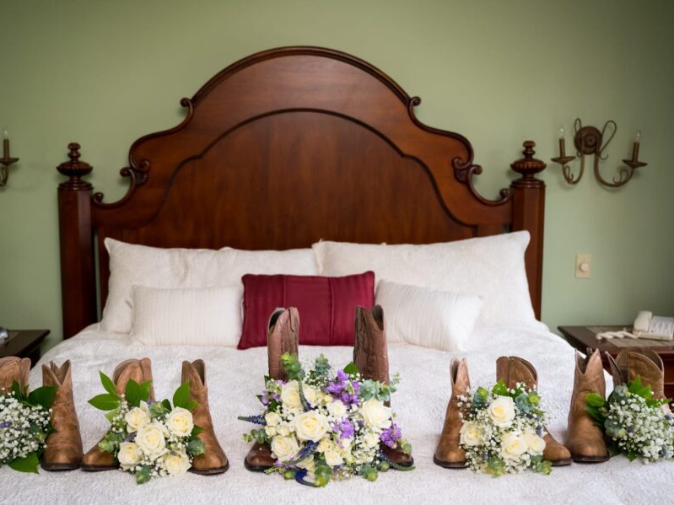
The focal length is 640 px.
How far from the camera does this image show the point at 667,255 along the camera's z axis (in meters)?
3.06

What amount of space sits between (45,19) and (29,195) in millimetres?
773

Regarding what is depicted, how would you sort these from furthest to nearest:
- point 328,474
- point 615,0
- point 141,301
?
point 615,0 → point 141,301 → point 328,474

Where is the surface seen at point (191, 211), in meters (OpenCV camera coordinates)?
(-0.65, -0.18, 2.83)

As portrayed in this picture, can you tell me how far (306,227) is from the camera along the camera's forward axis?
2.87 m

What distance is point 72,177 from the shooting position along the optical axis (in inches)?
108

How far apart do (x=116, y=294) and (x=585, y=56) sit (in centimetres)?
230

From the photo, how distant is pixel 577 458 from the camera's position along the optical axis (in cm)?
147

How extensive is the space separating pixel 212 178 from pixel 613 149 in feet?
5.97

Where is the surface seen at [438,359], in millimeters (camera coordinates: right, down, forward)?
(342, 363, 2195)

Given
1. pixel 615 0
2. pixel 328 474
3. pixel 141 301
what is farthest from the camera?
pixel 615 0

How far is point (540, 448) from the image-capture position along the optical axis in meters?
1.41

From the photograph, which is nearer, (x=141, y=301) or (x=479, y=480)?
(x=479, y=480)

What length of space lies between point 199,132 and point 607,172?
73.1 inches

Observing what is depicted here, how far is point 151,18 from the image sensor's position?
280 centimetres

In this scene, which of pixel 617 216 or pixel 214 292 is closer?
pixel 214 292

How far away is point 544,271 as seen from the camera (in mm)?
3028

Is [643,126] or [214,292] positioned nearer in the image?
[214,292]

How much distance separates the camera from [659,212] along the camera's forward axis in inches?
120

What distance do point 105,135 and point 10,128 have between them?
1.36 feet

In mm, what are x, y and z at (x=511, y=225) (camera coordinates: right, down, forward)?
(789, -122, 2953)

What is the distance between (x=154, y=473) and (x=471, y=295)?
56.9 inches

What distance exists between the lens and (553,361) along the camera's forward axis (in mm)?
2147
